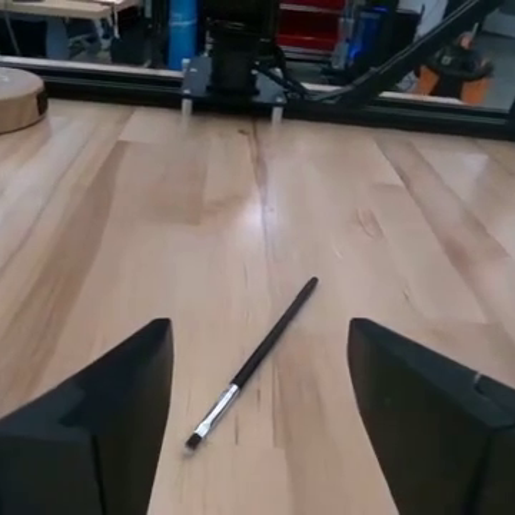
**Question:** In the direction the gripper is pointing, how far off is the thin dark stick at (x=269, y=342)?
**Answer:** 117 millimetres

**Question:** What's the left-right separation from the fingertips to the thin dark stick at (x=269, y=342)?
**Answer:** 15 millimetres right

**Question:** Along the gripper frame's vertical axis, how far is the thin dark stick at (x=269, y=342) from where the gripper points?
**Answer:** 67 millimetres down

